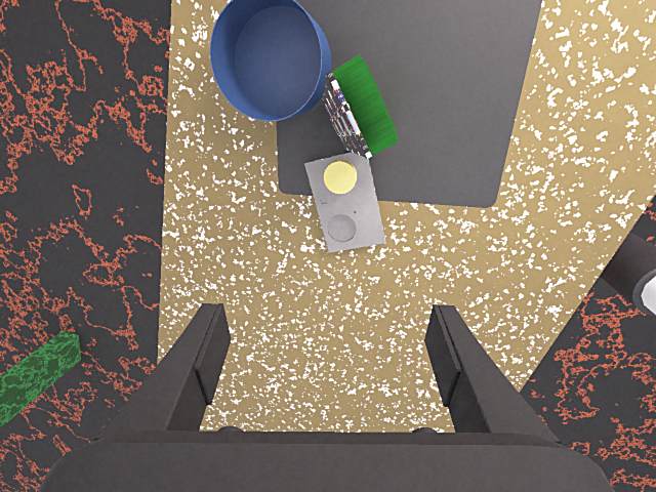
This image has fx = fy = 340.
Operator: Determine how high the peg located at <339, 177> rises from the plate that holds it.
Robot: 1.5 cm
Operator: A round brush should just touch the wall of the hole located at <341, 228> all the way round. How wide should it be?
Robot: 4.8 cm
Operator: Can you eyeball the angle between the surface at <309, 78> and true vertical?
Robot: 90 degrees
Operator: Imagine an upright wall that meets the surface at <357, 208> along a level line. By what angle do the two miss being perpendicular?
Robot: 1 degree
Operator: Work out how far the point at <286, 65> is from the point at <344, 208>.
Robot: 22.2 cm
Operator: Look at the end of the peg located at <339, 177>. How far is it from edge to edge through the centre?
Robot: 4.8 cm
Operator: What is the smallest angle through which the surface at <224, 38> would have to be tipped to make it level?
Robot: 90 degrees
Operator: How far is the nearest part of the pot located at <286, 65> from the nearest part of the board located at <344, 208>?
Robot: 6.8 cm
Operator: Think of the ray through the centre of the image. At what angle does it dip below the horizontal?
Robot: 65 degrees
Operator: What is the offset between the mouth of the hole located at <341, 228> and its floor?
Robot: 0.6 cm
